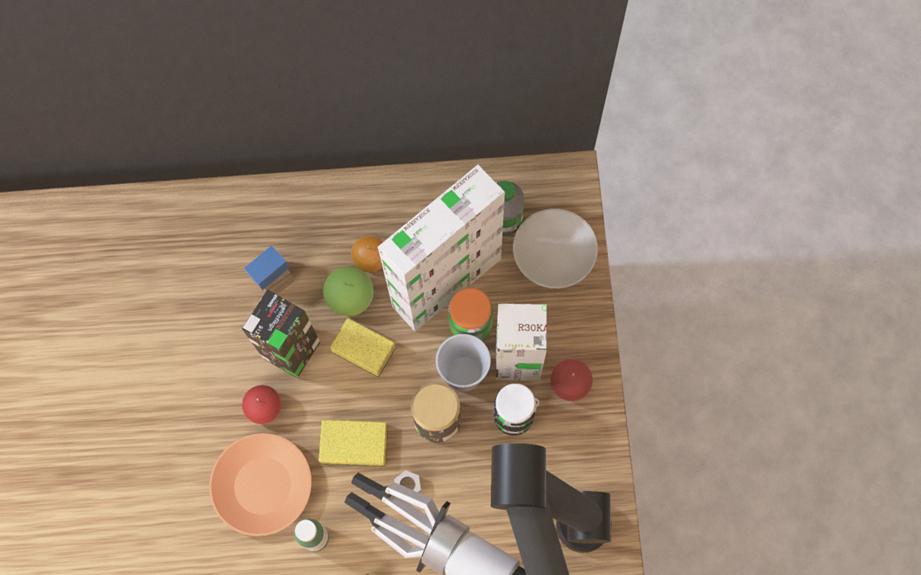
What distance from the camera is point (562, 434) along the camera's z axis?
1.875 m

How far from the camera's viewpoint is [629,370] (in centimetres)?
274.1

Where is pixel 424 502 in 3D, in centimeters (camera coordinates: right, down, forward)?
(-4.3, 25.9, 143.2)

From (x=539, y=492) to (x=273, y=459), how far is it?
653 mm

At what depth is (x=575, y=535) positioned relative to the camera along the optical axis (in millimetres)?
1694

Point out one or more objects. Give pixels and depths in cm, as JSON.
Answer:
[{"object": "box", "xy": [521, 341], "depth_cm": 171.6}]

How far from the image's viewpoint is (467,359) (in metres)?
1.910

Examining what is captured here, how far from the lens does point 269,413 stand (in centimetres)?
184.4

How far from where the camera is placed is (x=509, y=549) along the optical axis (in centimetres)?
182.3

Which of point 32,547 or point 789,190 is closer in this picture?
point 32,547

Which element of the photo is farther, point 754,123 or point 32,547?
point 754,123

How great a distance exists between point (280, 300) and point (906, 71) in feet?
6.271

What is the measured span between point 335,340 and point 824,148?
154.2 cm

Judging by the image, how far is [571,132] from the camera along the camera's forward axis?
2.047 meters

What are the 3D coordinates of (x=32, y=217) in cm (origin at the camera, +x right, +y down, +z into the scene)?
(-72.1, -11.8, 199.8)

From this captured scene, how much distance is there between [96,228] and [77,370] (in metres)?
0.244

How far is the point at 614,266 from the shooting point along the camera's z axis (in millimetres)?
2817

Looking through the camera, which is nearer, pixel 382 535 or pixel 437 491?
pixel 382 535
